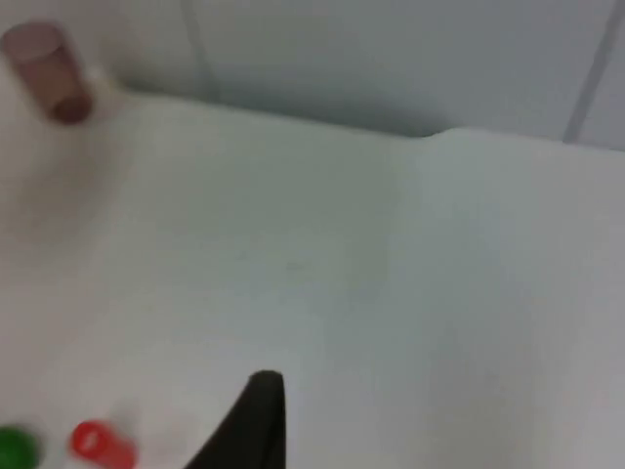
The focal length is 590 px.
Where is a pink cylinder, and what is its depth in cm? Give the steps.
Pixel: (35, 48)
Edge pixels: (26, 86), (75, 58)
Span in the image = √((75 − 26)² + (86 − 58)²) = 56 px
Actual span ≈ 5.9 cm
Depth = focal length × actual span / span in the image = 590 × 5.9 / 56 = 62.2 cm
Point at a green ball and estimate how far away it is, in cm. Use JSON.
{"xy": [18, 445], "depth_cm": 44.7}
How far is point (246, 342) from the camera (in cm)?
50.9
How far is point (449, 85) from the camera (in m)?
0.616
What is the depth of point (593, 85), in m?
0.574
